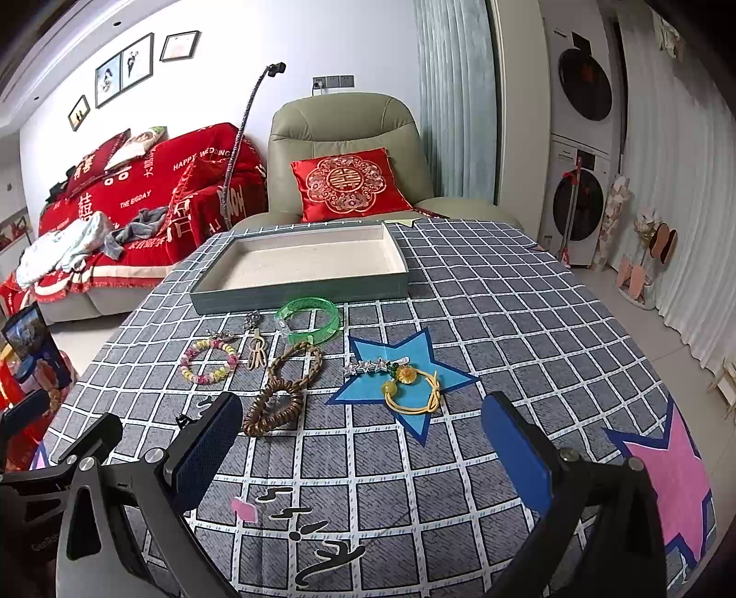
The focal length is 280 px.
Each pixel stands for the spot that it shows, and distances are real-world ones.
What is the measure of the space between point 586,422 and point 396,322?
229 millimetres

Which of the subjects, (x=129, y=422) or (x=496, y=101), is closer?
(x=129, y=422)

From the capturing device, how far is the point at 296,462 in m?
0.184

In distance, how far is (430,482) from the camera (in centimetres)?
16.5

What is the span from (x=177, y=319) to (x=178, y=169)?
5.066 feet

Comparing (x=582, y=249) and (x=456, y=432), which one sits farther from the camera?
(x=582, y=249)

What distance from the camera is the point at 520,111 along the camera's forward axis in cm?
81.4

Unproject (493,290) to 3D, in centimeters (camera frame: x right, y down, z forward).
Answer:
(18.5, -3.4, 36.3)

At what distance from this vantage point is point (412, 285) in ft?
1.245

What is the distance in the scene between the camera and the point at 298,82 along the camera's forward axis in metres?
1.309

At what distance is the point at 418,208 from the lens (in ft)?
3.186

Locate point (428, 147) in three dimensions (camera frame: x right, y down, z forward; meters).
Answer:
(0.392, -0.954, 1.385)

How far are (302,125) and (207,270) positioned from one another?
3.568ft

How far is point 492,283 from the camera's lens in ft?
1.248

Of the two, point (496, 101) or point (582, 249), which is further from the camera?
point (582, 249)

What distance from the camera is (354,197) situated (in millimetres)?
985

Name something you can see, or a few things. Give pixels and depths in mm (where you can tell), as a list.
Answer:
- pink-and-yellow beaded bracelet (209, 361)
- grey checked tablecloth (483, 299): 344 mm
- sunflower charm (406, 374): 242 mm
- beige hair fork (258, 352): 281 mm
- red throw (152, 193): 1316 mm
- translucent green bangle (308, 320)

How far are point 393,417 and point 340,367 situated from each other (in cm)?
7.5
